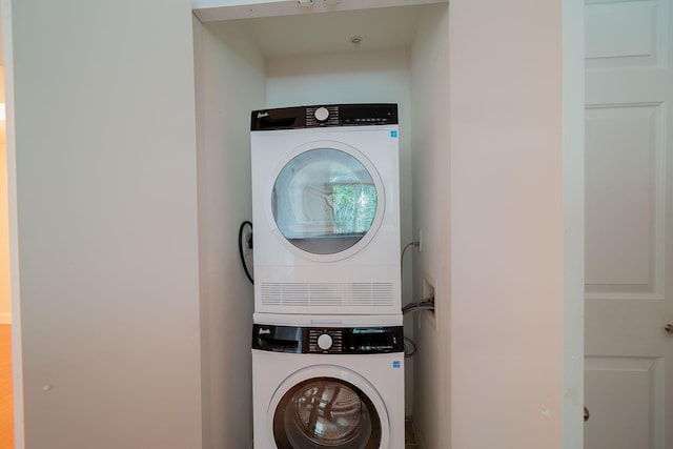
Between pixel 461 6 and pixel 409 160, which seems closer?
pixel 461 6

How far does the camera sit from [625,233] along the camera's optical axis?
1.23 m

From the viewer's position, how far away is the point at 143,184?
1.02 meters

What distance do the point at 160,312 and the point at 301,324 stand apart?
1.91ft

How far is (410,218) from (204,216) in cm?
132

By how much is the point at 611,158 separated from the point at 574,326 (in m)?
1.12

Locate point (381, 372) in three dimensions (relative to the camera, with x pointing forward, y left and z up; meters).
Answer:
(1.16, -0.20, -0.67)

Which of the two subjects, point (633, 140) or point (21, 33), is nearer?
point (21, 33)

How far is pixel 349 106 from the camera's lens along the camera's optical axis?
1.21 m

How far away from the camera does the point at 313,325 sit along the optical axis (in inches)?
47.3

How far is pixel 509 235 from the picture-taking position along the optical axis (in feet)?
2.67

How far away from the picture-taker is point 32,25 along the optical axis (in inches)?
35.9

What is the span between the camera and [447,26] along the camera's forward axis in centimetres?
102

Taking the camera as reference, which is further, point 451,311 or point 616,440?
point 616,440

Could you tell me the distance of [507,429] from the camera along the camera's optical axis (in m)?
0.81

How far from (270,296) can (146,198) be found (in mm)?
665

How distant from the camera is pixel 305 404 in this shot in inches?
49.7

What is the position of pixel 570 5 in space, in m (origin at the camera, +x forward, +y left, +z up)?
(0.58, -0.53, 0.49)

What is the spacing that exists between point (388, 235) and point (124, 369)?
1217mm

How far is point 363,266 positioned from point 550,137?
2.65 feet

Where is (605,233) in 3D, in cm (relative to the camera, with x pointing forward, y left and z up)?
(124, -130, -5)
